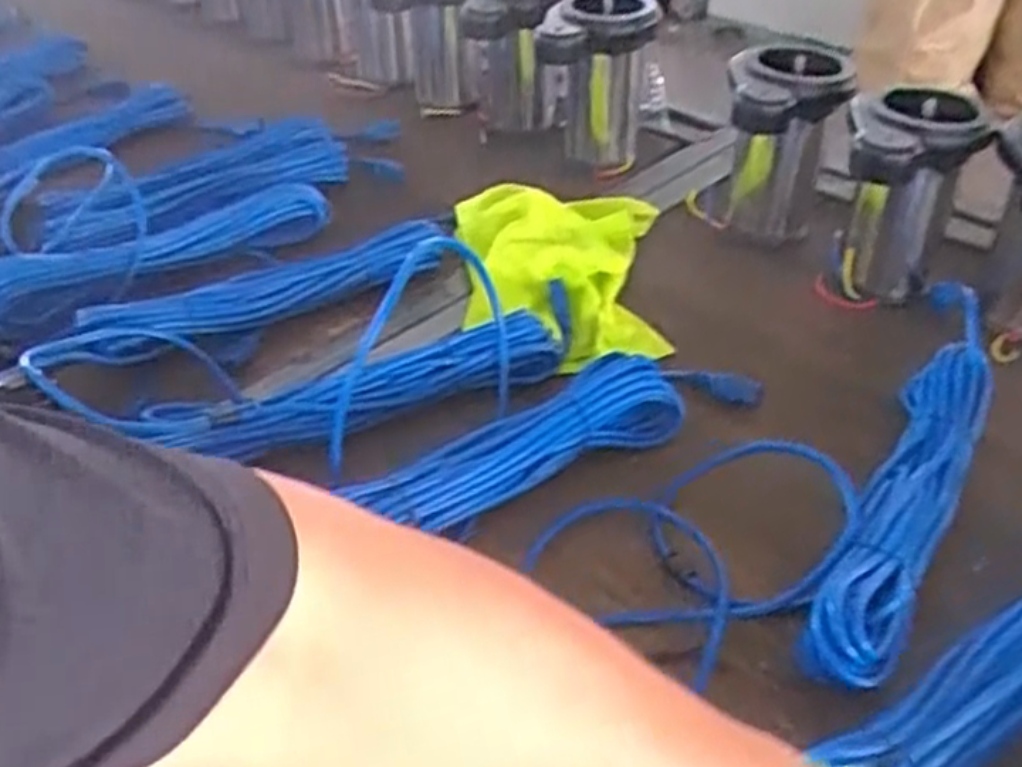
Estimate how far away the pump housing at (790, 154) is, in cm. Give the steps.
Edge pixels: (786, 42), (778, 246)
Real size ~ 20.6 cm
Apparent size = sqrt((786 - 778)**2 + (246 - 42)**2) = 204 px
Focal length ~ 990 px
Distance from the camera = focal length * real size / apparent size = 990 * 20.6 / 204 = 100.0 cm
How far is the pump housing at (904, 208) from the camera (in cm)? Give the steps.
Edge pixels: (901, 86), (901, 304)
Real size ~ 20.3 cm
Apparent size = 304 - 86 = 218 px
Distance from the camera = focal length * real size / apparent size = 990 * 20.3 / 218 = 92.2 cm
